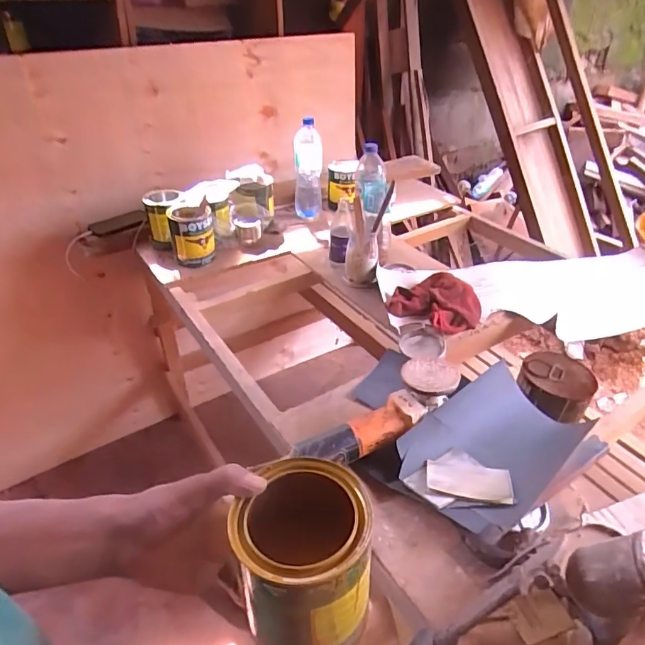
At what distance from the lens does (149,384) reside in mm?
1702

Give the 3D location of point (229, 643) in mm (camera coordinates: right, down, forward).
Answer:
(-232, 804, 1210)

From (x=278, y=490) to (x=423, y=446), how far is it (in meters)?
0.379

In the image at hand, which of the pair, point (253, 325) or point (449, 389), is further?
point (253, 325)

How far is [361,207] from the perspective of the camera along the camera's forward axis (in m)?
1.192

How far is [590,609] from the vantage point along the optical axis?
54.4 centimetres

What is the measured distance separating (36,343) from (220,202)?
0.728 metres

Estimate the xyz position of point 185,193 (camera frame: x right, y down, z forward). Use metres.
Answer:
(-0.338, -0.319, 1.194)

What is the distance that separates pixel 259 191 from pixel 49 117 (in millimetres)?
600

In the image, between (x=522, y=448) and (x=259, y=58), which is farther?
(x=259, y=58)

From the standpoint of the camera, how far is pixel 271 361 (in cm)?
193.8

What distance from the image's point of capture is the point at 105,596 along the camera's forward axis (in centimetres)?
127.2

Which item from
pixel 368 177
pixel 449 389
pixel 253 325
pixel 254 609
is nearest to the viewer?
pixel 254 609

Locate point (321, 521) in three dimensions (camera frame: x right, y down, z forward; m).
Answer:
(-0.001, 0.164, 0.399)

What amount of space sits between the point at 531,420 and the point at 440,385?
186 mm

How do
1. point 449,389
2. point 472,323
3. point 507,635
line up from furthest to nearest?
1. point 472,323
2. point 449,389
3. point 507,635

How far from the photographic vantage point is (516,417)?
779 mm

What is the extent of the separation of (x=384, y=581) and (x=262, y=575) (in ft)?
1.172

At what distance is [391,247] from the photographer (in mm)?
1273

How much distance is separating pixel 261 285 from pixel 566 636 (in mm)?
873

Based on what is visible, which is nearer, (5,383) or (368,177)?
(368,177)

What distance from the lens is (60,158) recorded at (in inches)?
52.33

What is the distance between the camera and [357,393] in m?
0.860
